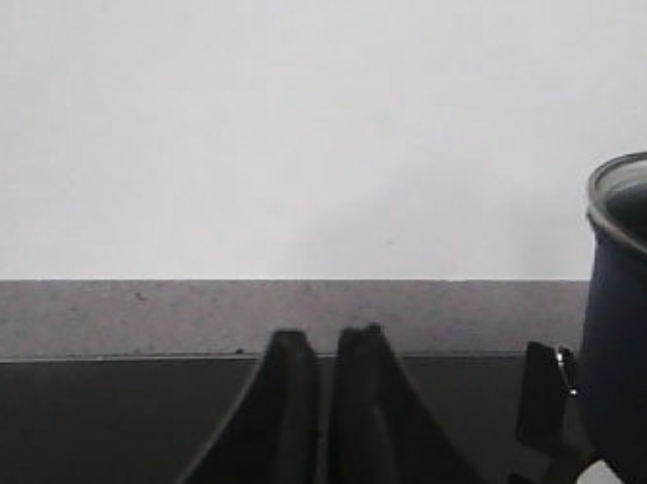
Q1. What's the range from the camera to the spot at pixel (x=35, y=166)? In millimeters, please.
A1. 547 mm

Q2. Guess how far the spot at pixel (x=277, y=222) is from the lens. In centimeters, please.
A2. 58.6 cm

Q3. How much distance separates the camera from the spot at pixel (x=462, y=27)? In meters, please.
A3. 0.549 m

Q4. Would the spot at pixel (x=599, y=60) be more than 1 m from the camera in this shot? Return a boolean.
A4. false

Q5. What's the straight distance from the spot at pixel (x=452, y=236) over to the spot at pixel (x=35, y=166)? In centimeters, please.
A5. 25.8 cm

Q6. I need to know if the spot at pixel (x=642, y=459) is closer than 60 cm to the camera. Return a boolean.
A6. true

